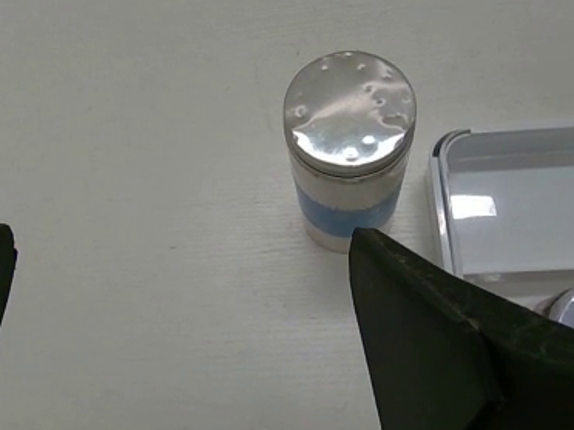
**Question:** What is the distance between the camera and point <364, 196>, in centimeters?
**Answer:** 29.3cm

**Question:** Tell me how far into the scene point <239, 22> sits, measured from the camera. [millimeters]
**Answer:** 460mm

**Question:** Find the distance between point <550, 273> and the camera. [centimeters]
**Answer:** 37.8cm

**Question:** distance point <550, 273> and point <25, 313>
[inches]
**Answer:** 13.2in

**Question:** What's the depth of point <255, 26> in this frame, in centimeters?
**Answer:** 45.7cm

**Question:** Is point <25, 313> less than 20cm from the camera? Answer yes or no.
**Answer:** no

